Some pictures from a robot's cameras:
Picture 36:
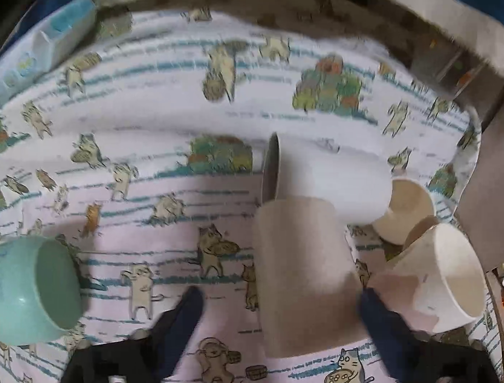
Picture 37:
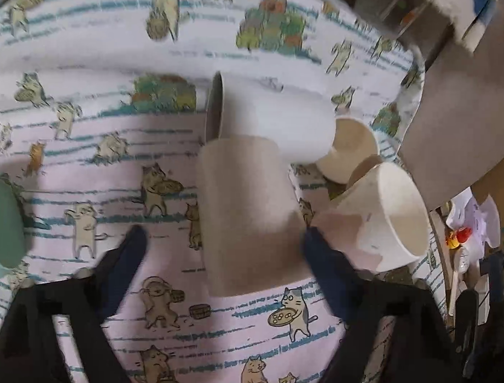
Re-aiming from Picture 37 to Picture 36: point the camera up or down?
Up
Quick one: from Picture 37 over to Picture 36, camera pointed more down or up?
Up
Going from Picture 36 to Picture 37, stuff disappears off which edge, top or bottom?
Top
